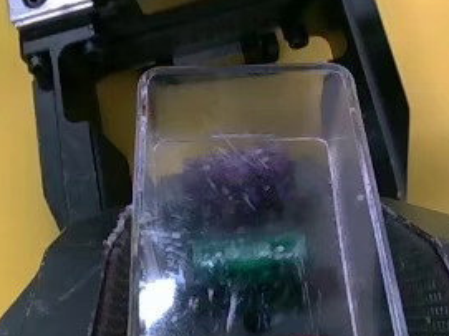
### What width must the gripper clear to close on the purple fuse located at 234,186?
About 18 millimetres, judging by the image.

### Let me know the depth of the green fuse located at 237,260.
Depth: 99 millimetres.

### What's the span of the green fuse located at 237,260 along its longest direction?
That's around 17 millimetres.

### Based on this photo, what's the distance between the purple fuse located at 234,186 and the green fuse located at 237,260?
It's about 14 millimetres.

